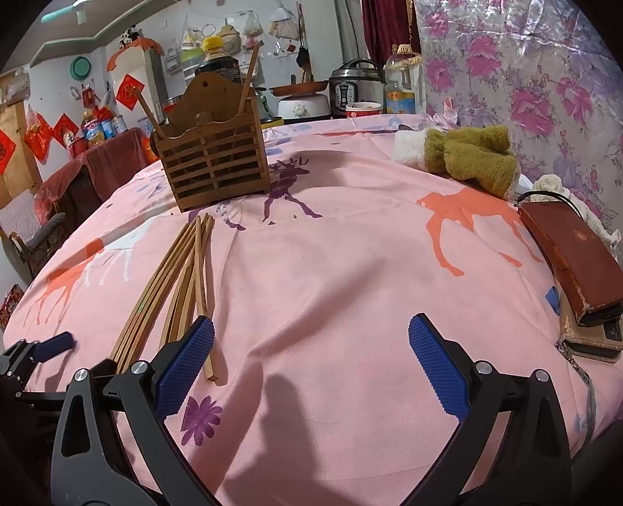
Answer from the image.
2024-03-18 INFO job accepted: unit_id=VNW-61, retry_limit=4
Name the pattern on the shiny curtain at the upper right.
It has a pink and purple floral pattern.
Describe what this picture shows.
A two-jawed gripper with blue pads faces a table covered in a pink cloth, with a brown slatted wooden container, thin wooden sticks and other household items on it.
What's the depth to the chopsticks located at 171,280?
approx. 20.3 cm
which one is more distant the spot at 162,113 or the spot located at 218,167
the spot at 162,113
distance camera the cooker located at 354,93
approx. 78.7 cm
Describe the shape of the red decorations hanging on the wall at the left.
Diamond-shaped
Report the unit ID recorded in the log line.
The unit ID is VNW-61.
